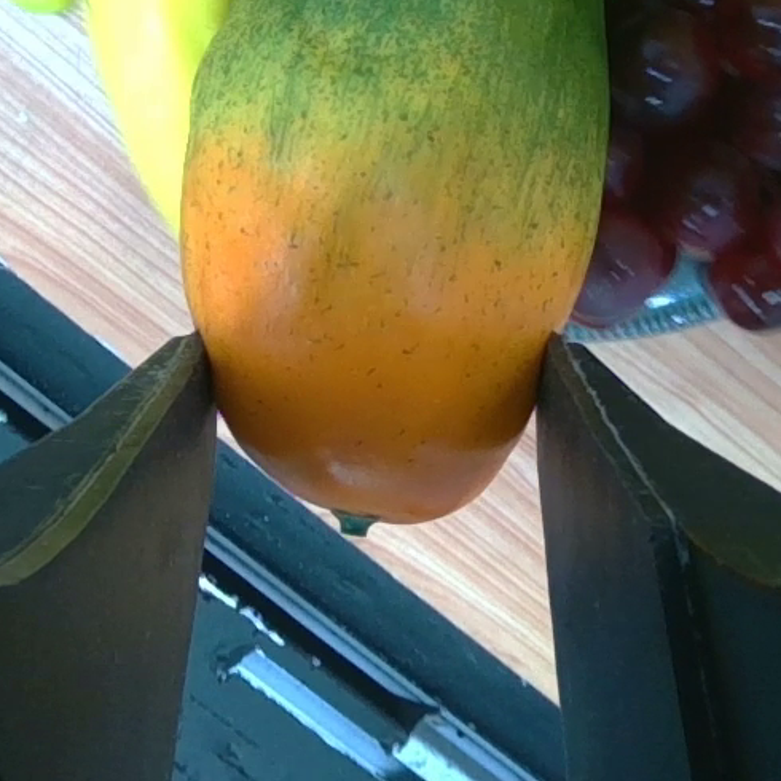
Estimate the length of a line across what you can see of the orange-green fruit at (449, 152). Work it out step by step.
True size ≈ 5.6 cm
Edge pixels: (208, 56), (596, 211)
Size in the image = √((596 − 208)² + (211 − 56)²) = 418 px
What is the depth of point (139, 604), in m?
0.101
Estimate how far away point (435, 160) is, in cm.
12.4
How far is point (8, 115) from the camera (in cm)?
26.7
